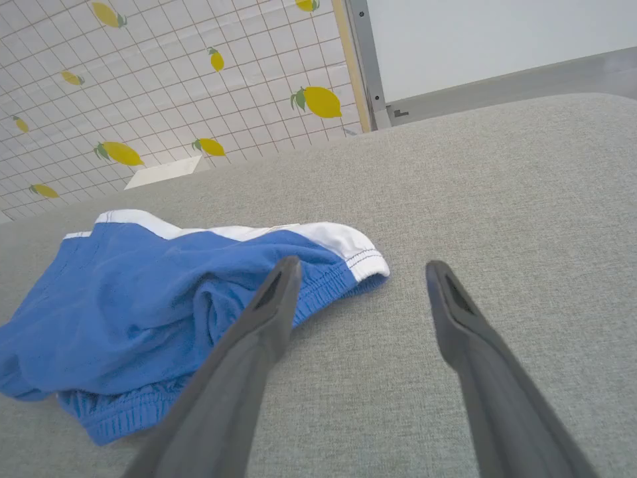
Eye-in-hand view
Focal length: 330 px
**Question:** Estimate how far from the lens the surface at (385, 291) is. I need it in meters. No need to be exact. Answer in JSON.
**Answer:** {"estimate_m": 0.20}

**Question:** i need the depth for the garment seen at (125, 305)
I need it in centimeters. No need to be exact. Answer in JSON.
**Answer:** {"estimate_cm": 19}

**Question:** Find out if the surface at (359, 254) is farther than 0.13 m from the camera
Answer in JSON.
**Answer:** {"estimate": true}

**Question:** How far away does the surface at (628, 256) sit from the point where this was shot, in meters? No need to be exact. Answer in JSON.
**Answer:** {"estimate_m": 0.17}

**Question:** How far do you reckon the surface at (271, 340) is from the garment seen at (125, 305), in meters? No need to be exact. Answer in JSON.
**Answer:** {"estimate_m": 0.15}

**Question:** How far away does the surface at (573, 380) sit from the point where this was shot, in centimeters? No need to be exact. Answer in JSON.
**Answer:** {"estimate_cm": 14}

